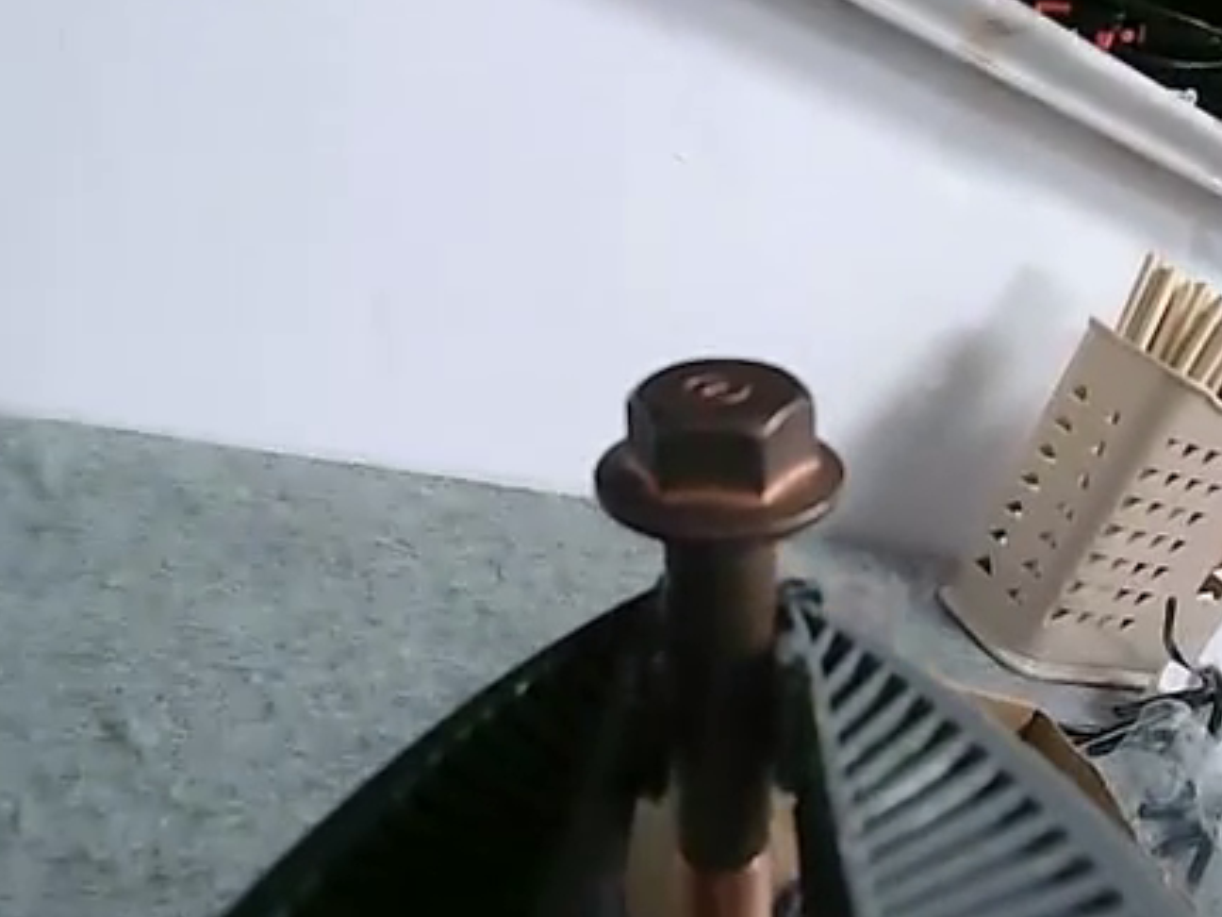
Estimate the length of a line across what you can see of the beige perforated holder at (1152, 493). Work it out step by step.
Real span: about 14.8 cm
Edge pixels: (1054, 677), (1210, 398)
Span in the image = sqrt((1210 - 1054)^2 + (677 - 398)^2) = 320 px
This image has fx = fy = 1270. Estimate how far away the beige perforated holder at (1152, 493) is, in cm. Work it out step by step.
Distance = focal length * real span / span in the image = 1270 * 14.8 / 320 = 58.7 cm
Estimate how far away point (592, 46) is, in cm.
46.0
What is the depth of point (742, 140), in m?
0.513
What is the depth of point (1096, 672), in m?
0.618
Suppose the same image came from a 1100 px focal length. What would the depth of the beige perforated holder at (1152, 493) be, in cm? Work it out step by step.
Distance = focal length * real span / span in the image = 1100 * 14.8 / 320 = 50.9 cm
